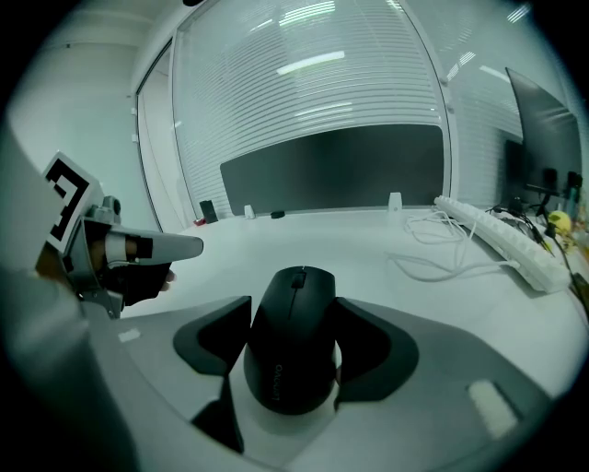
Query: Give the pixel coordinates of the black computer mouse.
Result: (x=294, y=347)
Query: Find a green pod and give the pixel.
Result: Can't see any green pod.
Query: Distance of the surface at (x=387, y=170) from the lens in centimeters? A rough figure will do. Say it as you would aloud.
Result: Thirty-three centimetres.
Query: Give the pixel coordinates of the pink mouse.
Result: Can't see any pink mouse.
